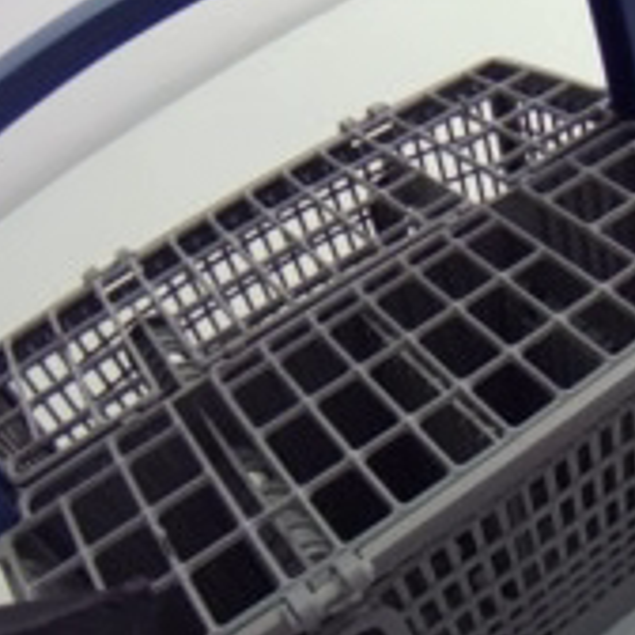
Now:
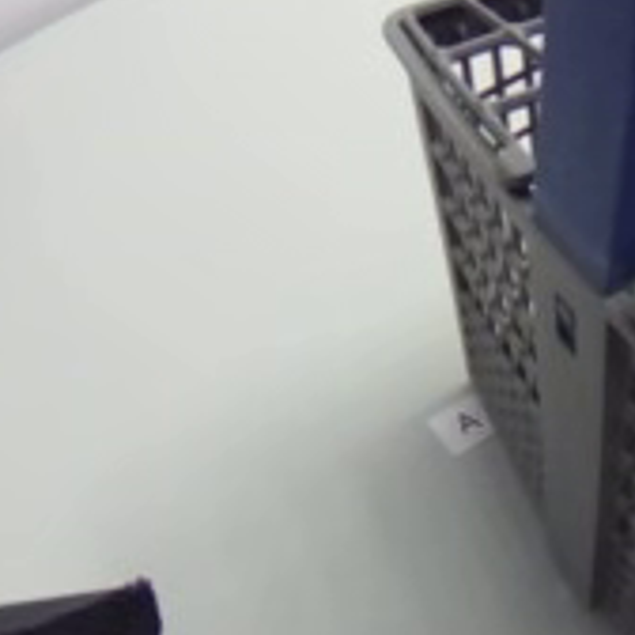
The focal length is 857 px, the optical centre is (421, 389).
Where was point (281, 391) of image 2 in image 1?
hidden
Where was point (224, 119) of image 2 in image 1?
hidden
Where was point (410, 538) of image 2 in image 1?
out of view
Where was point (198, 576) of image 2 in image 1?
out of view
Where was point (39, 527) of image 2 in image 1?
out of view
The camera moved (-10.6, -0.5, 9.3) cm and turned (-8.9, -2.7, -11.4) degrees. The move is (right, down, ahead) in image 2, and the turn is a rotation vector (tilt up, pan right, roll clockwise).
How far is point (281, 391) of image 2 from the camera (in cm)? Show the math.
Match in image 1: hidden, so can't triangulate
Depth by eye ≈ 25.6 cm
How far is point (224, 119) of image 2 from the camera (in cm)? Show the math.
Match in image 1: hidden, so can't triangulate
Depth by eye ≈ 34.5 cm
